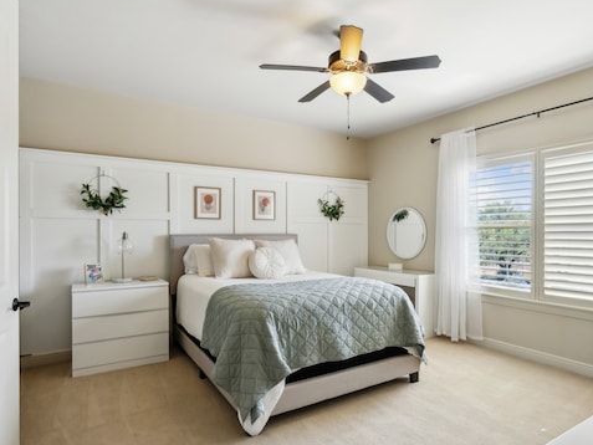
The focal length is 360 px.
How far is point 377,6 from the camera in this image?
2.30 metres

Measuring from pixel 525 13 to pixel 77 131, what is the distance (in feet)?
13.2

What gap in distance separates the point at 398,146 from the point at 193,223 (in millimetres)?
2958

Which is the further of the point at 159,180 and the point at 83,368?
the point at 159,180

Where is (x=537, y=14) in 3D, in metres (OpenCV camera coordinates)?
(1.60, -1.37, 2.30)

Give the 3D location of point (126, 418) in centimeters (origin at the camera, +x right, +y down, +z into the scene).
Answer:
(-114, 133, 244)

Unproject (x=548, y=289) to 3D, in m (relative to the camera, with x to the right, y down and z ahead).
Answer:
(2.40, 0.63, 3.22)

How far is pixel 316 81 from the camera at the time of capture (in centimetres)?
348

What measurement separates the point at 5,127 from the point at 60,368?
2585 mm

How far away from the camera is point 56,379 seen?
311 centimetres

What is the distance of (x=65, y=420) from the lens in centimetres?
241

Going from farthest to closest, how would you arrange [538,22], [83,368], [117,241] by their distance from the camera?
[117,241], [83,368], [538,22]

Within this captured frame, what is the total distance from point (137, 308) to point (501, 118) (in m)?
4.14

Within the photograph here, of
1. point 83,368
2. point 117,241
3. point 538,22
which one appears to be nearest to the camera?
point 538,22

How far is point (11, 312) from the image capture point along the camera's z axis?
1.74 m

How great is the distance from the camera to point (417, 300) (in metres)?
4.05

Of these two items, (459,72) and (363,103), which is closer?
(459,72)

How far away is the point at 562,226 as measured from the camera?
312cm

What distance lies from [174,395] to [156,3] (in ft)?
9.04

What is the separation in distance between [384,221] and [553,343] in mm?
2575

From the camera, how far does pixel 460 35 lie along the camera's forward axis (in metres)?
2.60

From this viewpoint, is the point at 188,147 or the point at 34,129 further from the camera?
the point at 188,147

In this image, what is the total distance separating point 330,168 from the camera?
5.27m
